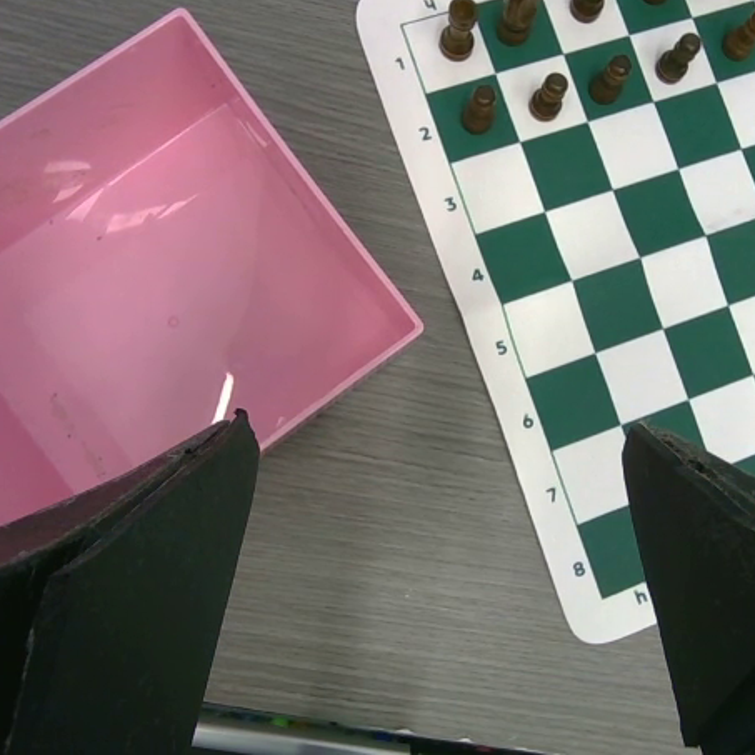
From the fingertips, the distance to the board at pixel 665,255 comes to 217 mm.
From the fingertips, the distance to the pink box at pixel 144,272 comes to 212 mm.
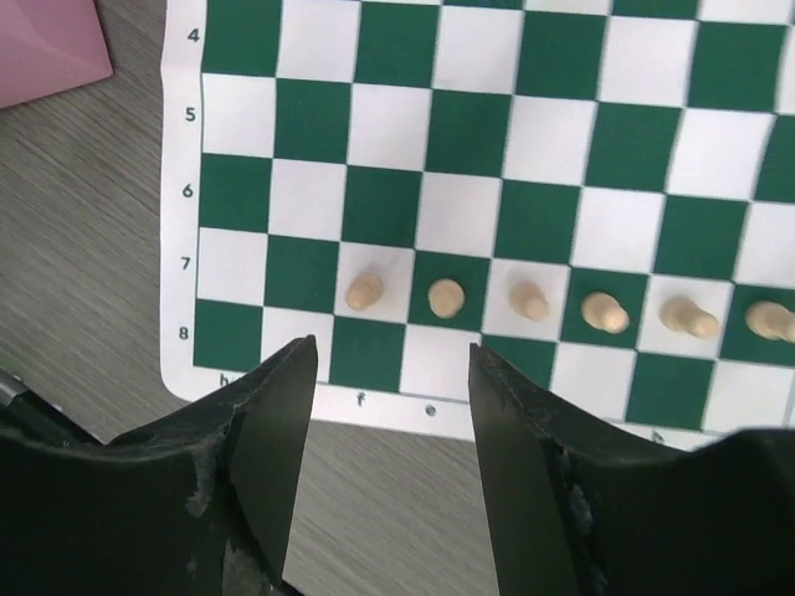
From the fingertips, the distance to the board at pixel 573,148 comes to 137 mm.
From the fingertips, the distance to the pink box at pixel 54,50 comes to 193 mm.
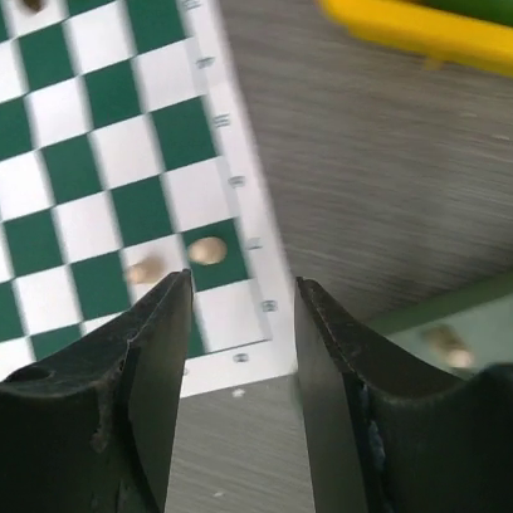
From the fingertips, the distance to the board at pixel 69,143 comes to 199 mm.
